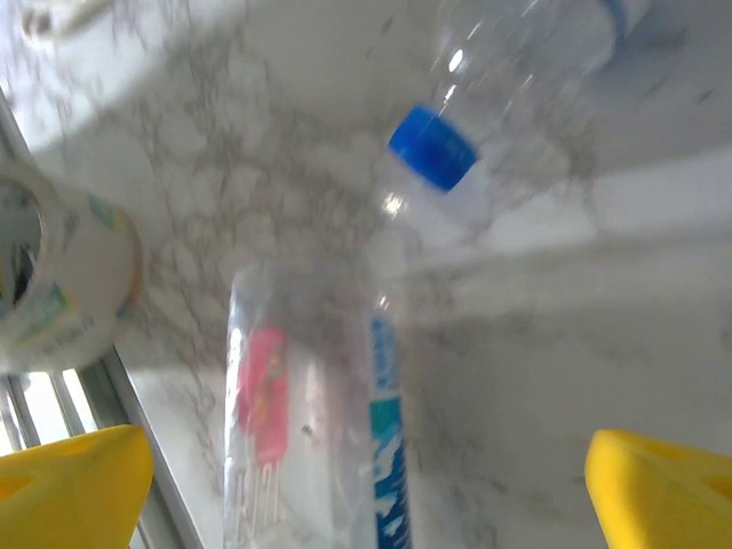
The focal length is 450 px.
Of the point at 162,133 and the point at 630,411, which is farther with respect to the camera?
the point at 162,133

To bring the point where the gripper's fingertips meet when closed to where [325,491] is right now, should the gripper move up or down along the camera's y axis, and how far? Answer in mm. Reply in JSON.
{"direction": "down", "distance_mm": 47}

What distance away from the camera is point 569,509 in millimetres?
148

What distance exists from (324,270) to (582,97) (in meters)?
0.123

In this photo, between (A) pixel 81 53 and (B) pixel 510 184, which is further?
(A) pixel 81 53

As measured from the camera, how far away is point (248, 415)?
166 mm

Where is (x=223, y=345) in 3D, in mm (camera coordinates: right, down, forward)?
(-66, 31, 208)

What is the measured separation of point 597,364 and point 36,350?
0.774 feet

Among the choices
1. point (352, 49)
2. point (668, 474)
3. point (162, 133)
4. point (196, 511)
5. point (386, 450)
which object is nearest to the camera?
point (668, 474)

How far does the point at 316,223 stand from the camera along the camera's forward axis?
20.4 cm

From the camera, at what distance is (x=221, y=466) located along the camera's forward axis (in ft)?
0.642

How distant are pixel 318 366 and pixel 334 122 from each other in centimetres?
11.5

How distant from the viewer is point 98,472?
0.253 ft

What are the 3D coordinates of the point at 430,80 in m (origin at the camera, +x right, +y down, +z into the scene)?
(0.029, -0.087, 0.198)

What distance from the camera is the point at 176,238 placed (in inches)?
9.14

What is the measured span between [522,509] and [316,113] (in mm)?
187

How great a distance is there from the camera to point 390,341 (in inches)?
5.87

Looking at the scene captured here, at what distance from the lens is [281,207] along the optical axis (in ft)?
0.698

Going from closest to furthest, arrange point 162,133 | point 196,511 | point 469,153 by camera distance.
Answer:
point 469,153, point 196,511, point 162,133

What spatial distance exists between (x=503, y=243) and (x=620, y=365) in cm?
5.8

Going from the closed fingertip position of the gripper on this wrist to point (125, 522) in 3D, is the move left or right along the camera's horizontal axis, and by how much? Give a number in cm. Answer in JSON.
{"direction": "left", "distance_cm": 4.7}

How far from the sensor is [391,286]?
0.608 ft

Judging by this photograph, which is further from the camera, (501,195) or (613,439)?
(501,195)

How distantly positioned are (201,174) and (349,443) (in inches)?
6.31

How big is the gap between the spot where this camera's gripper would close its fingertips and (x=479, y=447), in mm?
83

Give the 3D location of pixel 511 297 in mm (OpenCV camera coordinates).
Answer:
(54, 7, 168)

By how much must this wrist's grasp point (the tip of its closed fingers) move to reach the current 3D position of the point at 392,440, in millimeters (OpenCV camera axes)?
(8, 13, 43)
